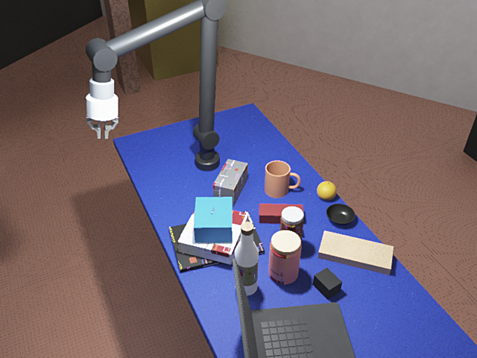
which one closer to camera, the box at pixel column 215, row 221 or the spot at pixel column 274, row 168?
The box at pixel column 215, row 221

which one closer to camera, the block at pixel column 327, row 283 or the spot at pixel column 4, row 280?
The block at pixel column 327, row 283

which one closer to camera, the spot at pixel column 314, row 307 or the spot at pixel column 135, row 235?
The spot at pixel column 314, row 307

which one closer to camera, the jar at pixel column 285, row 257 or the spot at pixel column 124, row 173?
The jar at pixel column 285, row 257

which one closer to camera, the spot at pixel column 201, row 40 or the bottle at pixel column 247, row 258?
The bottle at pixel column 247, row 258

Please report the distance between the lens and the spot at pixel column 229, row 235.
About 135 cm

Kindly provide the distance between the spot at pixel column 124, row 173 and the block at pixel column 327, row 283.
About 191 cm

